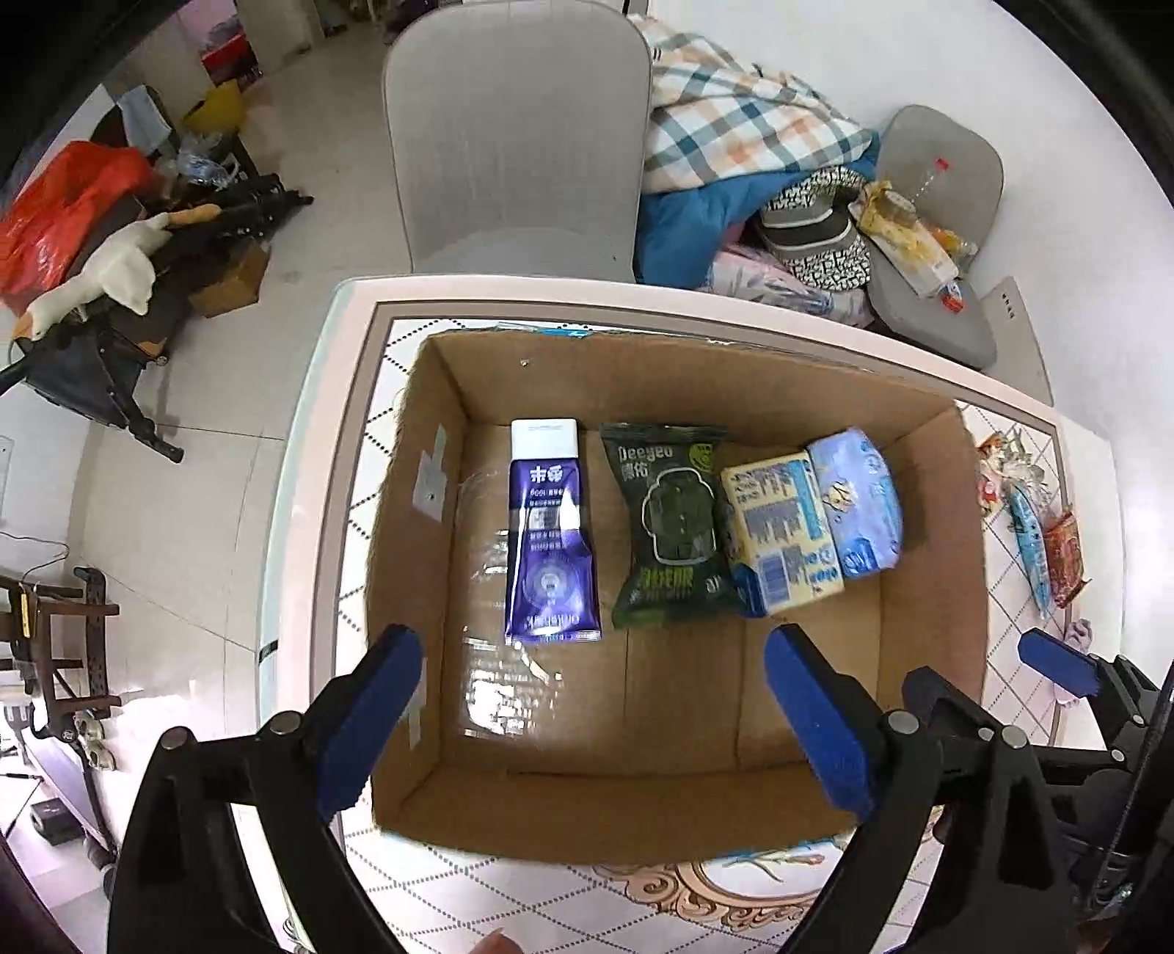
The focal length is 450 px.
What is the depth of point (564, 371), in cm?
24.1
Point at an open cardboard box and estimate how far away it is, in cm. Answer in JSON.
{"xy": [412, 514], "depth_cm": 22.3}
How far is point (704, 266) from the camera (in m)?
0.767
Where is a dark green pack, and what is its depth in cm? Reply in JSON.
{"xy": [672, 525], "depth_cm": 25.7}
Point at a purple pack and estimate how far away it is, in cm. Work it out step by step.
Pixel: (549, 536)
Opposite edges: (548, 419), (552, 641)
Size in the image = √((552 - 548)² + (641 - 419)²) = 222 px
Physical size ≈ 14.0 cm
Depth = focal length · physical size / size in the image = 450 · 14.0 / 222 = 28.4 cm
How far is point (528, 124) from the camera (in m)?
0.481
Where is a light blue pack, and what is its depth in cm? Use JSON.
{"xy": [859, 503], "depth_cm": 25.2}
